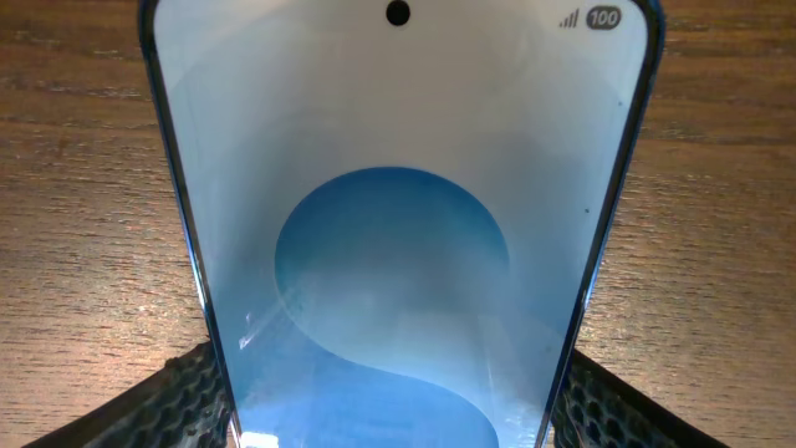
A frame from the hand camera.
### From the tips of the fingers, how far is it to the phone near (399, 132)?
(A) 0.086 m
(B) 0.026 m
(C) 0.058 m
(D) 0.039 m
C

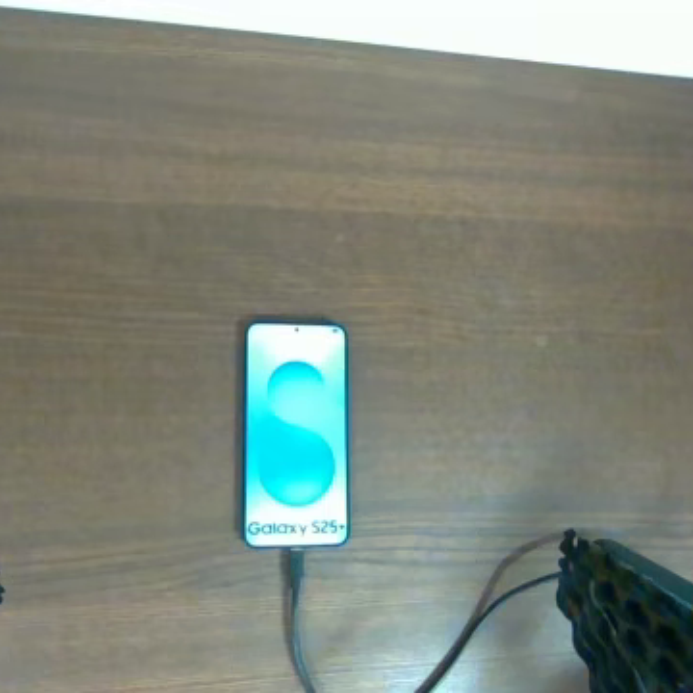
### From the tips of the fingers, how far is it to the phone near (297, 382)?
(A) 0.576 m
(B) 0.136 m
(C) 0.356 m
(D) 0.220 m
C

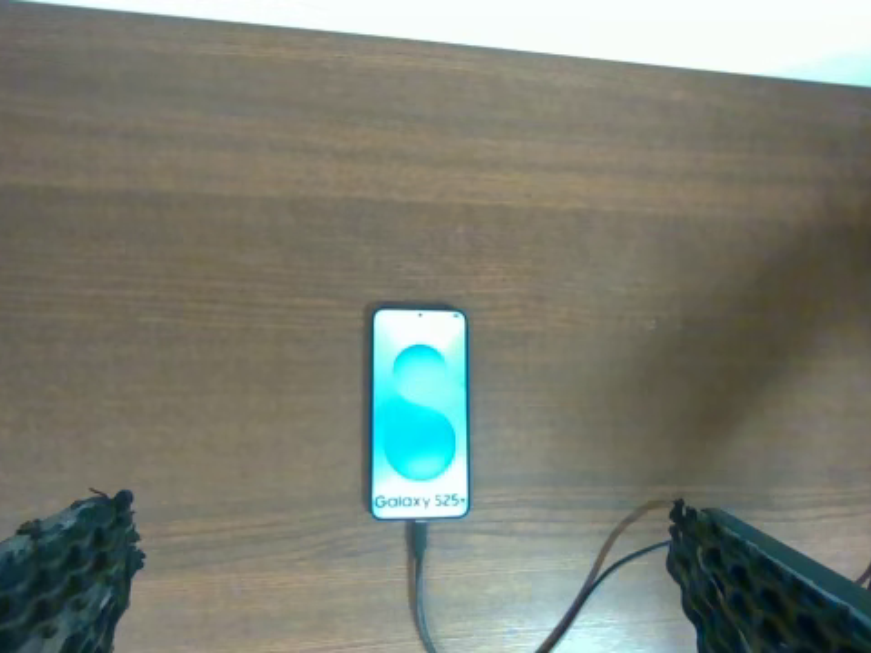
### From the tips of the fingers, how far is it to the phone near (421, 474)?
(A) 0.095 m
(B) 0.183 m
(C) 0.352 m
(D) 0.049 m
C

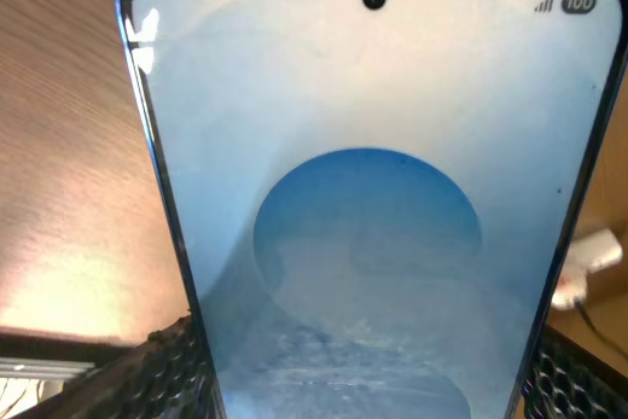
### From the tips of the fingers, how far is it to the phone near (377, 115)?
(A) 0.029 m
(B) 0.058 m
B

